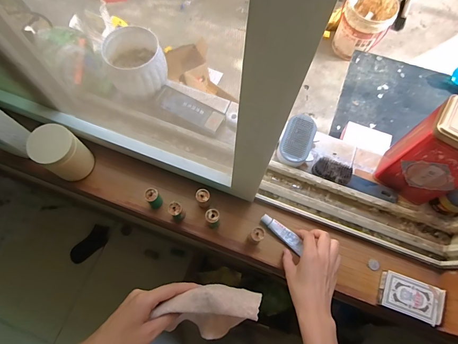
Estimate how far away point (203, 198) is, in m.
0.51
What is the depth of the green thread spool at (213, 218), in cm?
50.8
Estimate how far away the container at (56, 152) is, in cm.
50.8
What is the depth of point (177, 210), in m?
0.50
